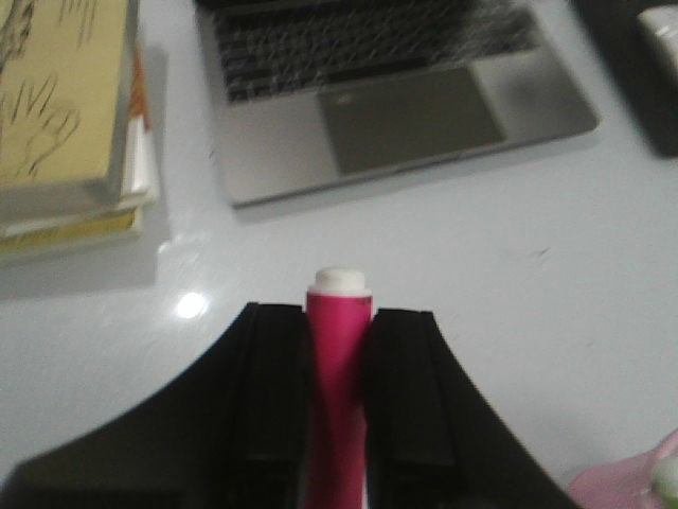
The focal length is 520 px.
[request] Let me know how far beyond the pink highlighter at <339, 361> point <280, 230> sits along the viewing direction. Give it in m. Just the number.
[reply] 0.264
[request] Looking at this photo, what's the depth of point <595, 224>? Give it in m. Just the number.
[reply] 0.388
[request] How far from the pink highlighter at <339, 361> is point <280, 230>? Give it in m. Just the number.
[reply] 0.269
